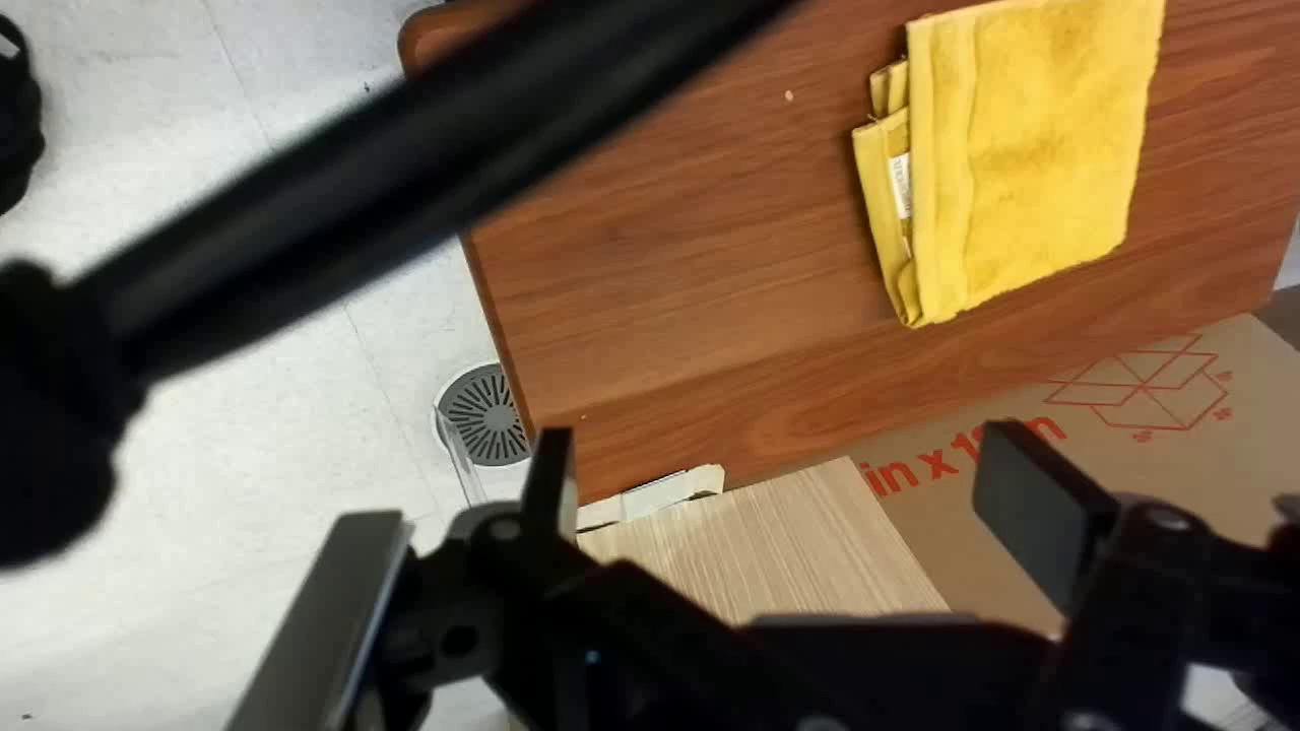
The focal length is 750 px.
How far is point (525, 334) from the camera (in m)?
0.45
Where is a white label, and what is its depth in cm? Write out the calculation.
Location: (900, 163)
Edge pixels: (899, 156), (902, 218)
Size in the image = √((902 − 899)² + (218 − 156)²) = 62 px
Real size ≈ 3.9 cm
Depth = focal length × real size ÷ size in the image = 750 × 3.9 ÷ 62 = 47.2 cm
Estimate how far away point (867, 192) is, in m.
0.46
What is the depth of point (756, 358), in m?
0.52
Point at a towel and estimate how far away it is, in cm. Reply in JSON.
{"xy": [1031, 69], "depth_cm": 43.9}
